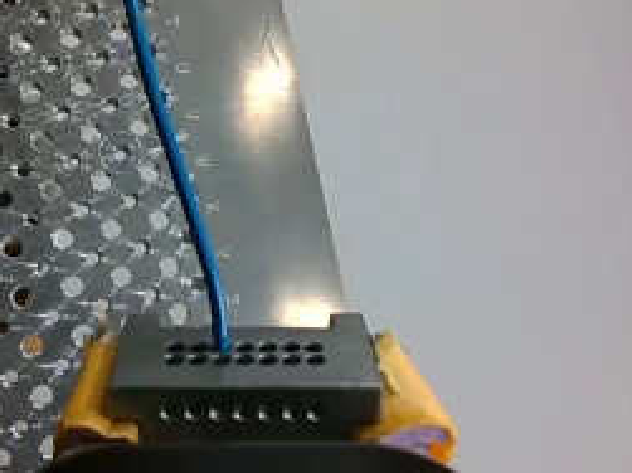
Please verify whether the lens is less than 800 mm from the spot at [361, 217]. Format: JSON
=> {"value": true}
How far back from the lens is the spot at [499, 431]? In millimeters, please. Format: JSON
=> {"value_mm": 366}
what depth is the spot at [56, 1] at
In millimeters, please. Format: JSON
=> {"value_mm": 303}
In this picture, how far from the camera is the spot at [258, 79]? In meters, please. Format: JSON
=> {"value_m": 0.33}
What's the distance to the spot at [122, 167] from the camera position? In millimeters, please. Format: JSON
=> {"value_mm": 304}
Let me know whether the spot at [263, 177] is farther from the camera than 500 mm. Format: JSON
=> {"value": false}
